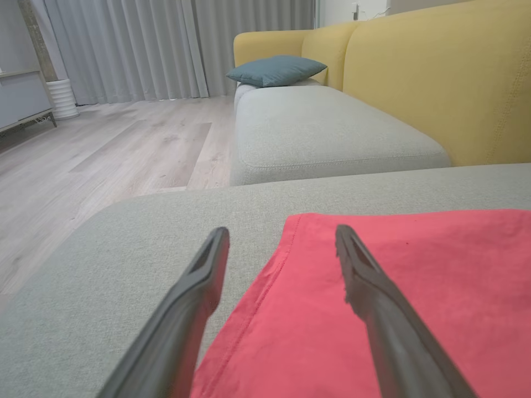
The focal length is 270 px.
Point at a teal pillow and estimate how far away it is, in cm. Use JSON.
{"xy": [277, 71], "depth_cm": 159.4}
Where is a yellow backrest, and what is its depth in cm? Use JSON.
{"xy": [491, 71], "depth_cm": 58.9}
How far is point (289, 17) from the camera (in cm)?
324.4
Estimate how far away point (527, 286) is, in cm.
22.4
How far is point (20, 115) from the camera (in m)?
2.078
